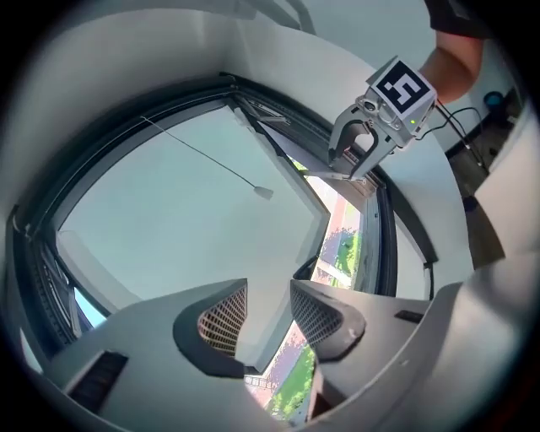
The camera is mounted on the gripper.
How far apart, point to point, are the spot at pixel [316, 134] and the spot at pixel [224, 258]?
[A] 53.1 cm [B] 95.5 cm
[A]

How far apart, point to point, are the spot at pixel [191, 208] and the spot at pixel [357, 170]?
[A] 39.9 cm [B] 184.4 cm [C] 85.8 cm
[A]

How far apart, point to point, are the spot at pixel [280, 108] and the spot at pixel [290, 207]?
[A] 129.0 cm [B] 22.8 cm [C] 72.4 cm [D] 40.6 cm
[D]

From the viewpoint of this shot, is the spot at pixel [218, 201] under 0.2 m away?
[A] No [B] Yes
[A]

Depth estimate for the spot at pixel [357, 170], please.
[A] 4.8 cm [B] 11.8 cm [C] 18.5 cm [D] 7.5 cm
[C]

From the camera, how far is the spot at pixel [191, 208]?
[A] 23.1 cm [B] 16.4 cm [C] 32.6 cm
[C]

